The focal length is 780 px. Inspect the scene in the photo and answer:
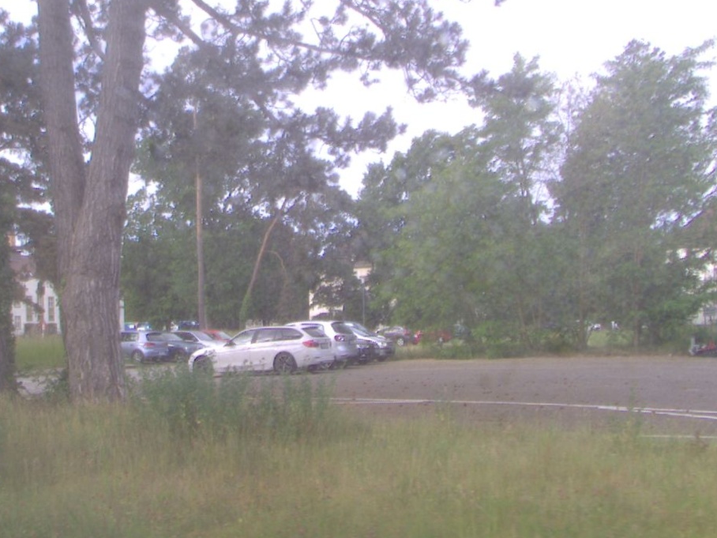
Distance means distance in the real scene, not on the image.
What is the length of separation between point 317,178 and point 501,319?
16549 millimetres

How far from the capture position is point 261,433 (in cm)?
720

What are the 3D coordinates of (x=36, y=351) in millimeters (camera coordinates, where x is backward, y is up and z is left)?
(-28763, -3023, 12560)

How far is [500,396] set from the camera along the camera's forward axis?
41.7ft

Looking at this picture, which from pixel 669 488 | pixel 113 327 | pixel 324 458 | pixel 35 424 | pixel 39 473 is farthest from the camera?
pixel 113 327

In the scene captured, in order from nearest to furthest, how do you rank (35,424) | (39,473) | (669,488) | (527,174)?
(669,488) < (39,473) < (35,424) < (527,174)

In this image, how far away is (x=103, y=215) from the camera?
9837mm

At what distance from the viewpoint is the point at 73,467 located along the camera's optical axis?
19.4ft

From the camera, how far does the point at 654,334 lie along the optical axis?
92.1 ft

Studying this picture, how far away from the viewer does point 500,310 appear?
87.2ft

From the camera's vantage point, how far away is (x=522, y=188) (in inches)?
1095

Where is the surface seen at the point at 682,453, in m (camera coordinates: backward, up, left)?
(-6.97, -1.53, -2.73)

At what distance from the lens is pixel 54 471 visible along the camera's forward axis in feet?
19.8

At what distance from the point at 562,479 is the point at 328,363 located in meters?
17.4

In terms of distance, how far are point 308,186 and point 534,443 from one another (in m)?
10.1

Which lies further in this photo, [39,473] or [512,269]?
[512,269]

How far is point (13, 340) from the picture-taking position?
9517mm

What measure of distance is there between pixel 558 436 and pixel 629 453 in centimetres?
108

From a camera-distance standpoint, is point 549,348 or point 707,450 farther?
point 549,348

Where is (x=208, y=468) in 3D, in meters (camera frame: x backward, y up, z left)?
(-6.10, -1.55, 1.22)

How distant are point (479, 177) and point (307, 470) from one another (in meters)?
22.4

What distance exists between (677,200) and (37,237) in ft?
88.5
